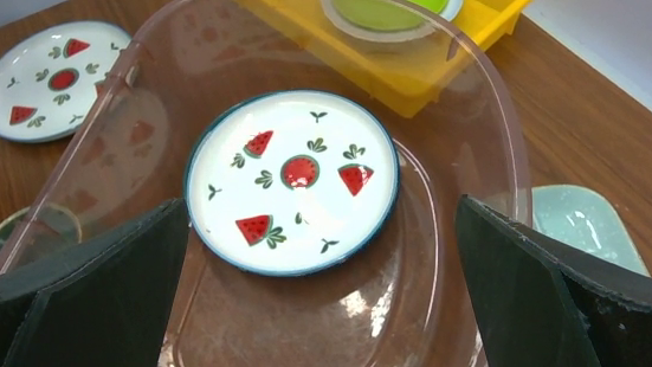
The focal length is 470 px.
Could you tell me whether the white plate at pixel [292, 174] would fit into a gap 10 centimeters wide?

No.

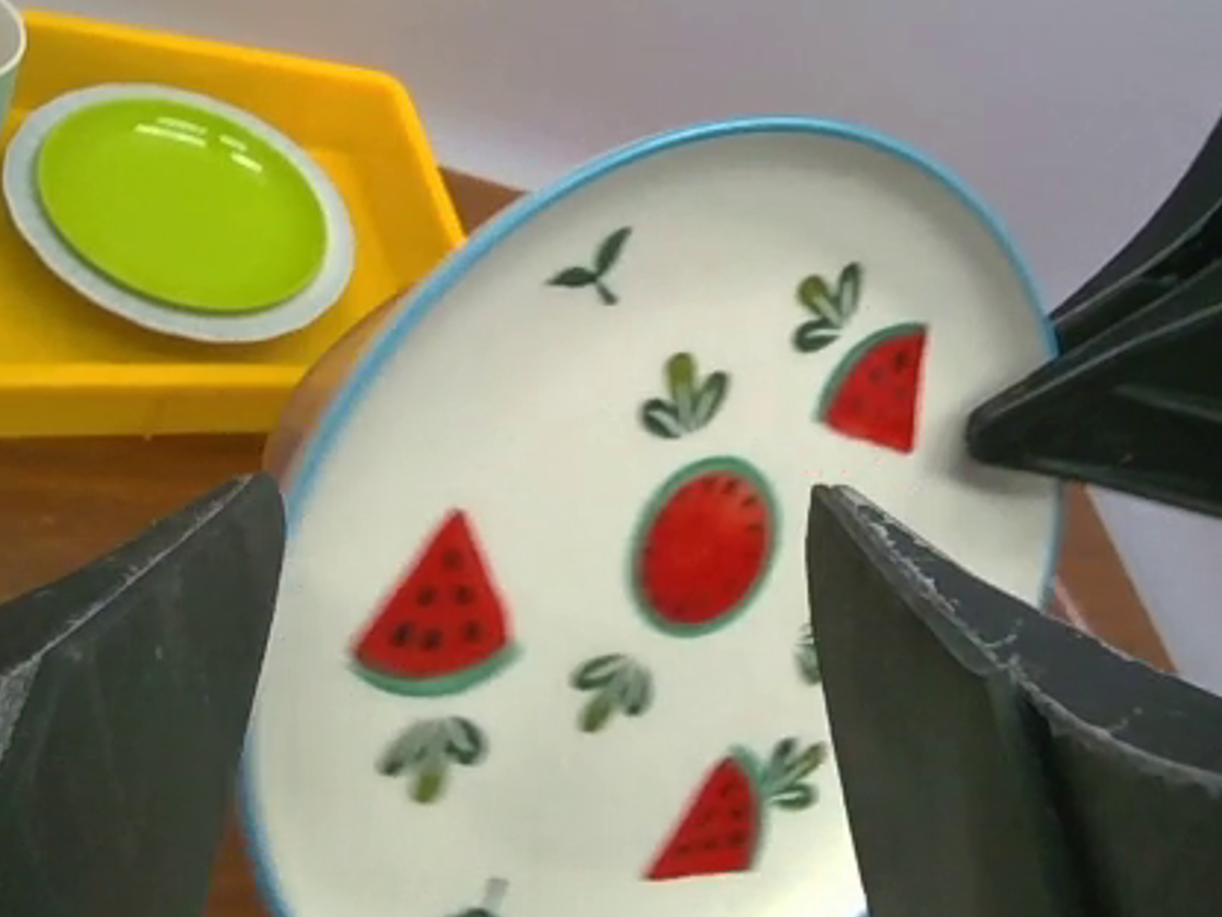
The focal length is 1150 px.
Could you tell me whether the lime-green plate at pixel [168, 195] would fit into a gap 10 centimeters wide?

No.

